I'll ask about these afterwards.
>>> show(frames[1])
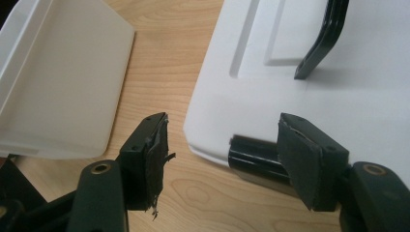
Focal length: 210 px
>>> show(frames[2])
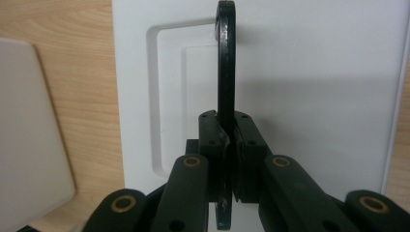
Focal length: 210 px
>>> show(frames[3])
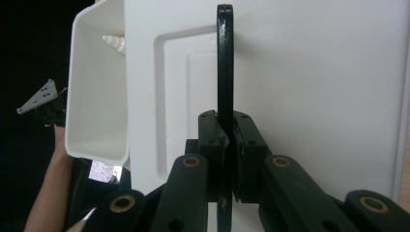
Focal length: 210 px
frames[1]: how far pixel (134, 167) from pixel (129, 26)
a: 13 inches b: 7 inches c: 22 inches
a
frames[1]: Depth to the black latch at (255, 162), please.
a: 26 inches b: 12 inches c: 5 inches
c
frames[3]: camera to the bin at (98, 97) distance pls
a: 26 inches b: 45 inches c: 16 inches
c
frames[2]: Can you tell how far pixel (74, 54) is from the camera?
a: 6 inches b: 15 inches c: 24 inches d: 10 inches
d
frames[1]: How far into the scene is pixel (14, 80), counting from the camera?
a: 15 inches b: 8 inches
b
